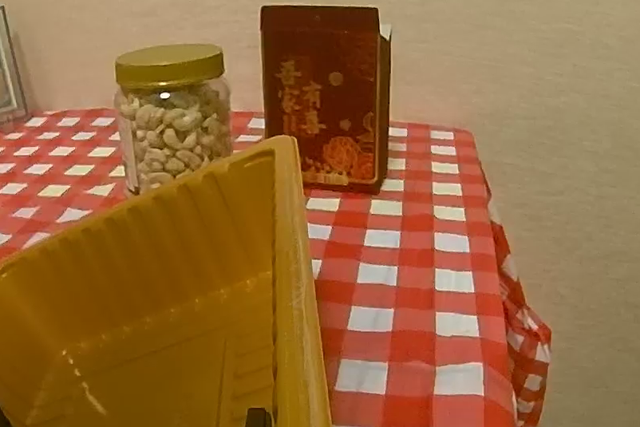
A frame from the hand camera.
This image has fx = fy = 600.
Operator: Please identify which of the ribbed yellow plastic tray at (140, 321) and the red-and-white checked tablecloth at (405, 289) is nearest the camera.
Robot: The ribbed yellow plastic tray sits closer.
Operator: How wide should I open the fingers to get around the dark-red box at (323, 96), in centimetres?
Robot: About 11.2 cm, judging by the image.
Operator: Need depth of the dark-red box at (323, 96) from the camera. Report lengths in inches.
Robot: Roughly 19.5 in.
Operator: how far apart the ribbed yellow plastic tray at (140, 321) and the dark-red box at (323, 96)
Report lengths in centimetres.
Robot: 26.3 cm
